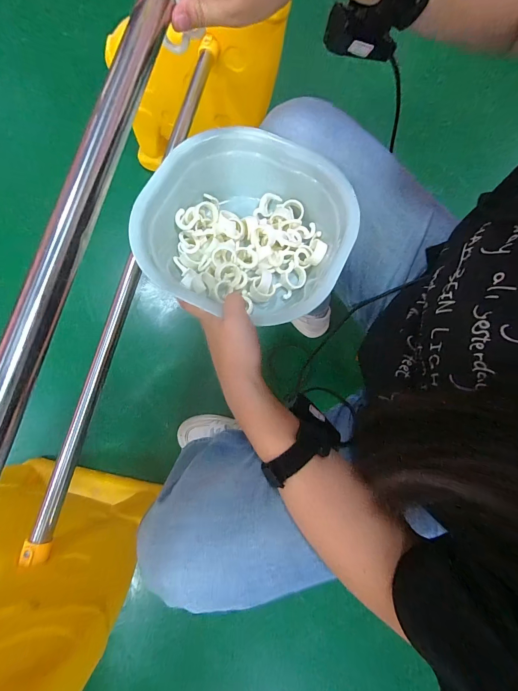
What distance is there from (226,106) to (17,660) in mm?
843

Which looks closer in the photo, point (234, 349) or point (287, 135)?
point (234, 349)

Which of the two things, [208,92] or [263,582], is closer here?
[263,582]

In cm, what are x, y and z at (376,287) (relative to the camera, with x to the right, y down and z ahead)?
(17.2, -8.5, 47.1)

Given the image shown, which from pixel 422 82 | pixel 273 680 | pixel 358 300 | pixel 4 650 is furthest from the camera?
pixel 273 680

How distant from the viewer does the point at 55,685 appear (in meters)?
0.26

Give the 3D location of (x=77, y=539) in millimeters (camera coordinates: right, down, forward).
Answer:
(-256, 272, 454)

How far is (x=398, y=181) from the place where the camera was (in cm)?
41.5

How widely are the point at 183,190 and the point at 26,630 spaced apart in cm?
48.7

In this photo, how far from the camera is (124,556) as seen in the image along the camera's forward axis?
458 millimetres

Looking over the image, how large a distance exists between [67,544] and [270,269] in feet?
1.51

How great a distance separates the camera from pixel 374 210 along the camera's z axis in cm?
41.8

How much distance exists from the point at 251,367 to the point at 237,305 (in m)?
0.06

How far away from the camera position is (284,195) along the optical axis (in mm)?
443

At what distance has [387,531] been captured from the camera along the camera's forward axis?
10.91 inches

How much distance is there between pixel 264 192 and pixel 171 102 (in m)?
0.43

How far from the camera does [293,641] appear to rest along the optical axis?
778 millimetres

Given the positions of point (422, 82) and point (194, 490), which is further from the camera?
point (422, 82)

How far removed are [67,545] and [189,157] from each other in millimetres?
529

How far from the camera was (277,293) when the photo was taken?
0.43 m

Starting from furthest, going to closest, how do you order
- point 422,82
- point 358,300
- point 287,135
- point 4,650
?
point 422,82 → point 358,300 → point 287,135 → point 4,650

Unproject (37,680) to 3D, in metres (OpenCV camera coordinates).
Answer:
(-0.170, 0.257, 0.248)

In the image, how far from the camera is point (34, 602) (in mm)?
326
